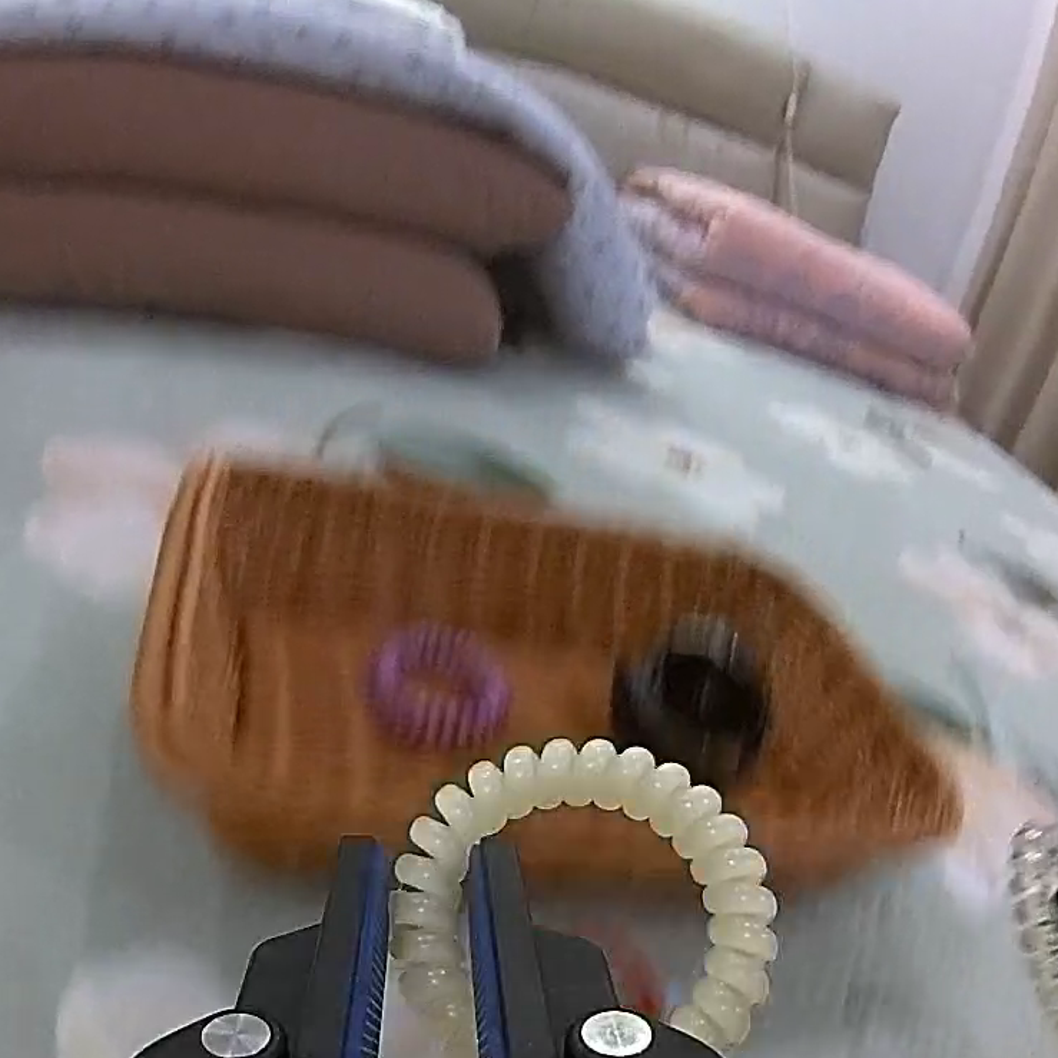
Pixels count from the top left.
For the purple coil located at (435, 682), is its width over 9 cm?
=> no
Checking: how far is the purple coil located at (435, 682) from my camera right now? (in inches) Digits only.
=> 13
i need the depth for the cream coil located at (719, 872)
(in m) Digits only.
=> 0.13
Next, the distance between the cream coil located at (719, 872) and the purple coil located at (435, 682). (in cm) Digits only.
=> 20
